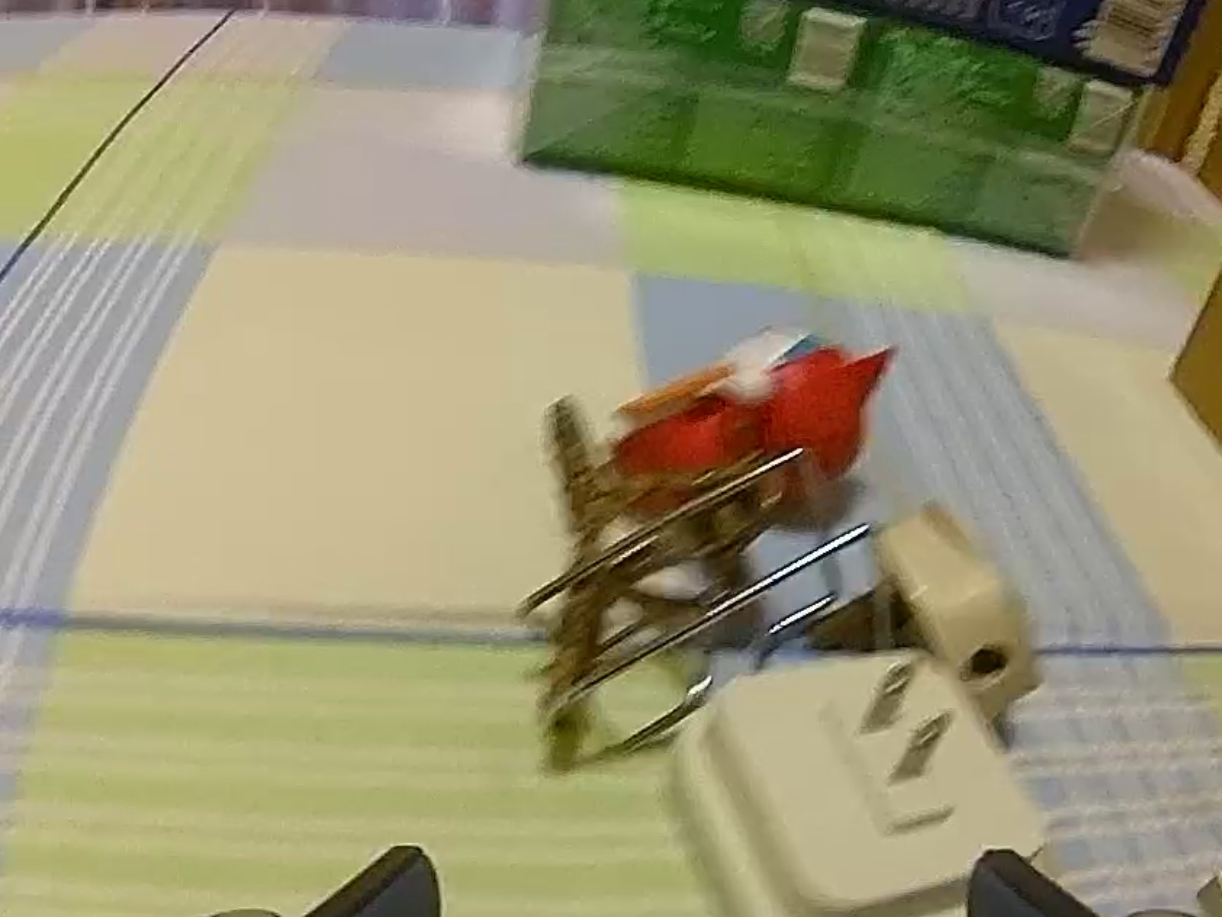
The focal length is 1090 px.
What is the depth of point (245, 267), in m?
0.324
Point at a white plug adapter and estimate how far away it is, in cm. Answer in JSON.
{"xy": [842, 792], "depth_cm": 19.8}
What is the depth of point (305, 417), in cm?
28.0
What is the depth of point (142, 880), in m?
0.178
